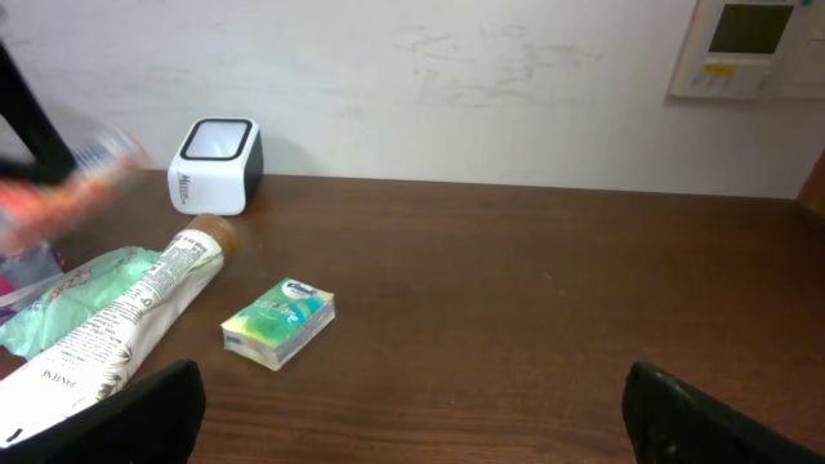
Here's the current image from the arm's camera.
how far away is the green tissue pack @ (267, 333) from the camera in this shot Estimated at 30.4 cm.
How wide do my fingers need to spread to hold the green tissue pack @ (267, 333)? Probably around 7.3 cm.
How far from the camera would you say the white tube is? 26.5 cm, roughly.
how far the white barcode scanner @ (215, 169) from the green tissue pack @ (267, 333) Straight line: 26.6 cm.
